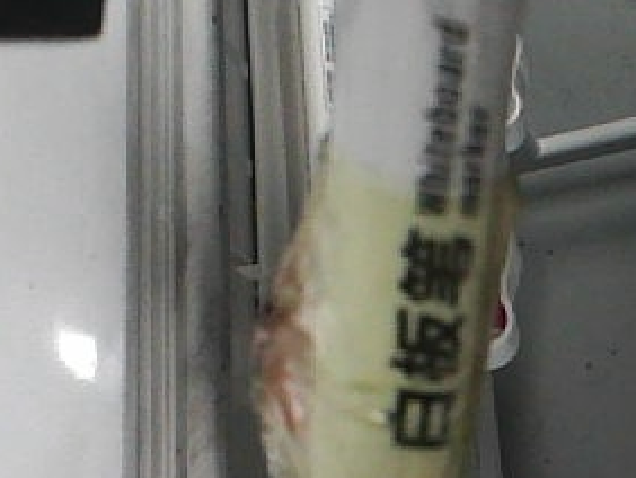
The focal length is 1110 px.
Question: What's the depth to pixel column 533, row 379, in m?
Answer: 1.117 m.

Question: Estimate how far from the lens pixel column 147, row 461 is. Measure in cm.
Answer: 20.5 cm.

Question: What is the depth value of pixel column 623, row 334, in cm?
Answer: 109.7 cm.

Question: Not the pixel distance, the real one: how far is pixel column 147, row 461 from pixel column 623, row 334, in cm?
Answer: 95.5 cm.

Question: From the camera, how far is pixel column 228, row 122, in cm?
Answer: 24.5 cm.

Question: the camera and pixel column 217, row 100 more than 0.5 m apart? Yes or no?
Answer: No.

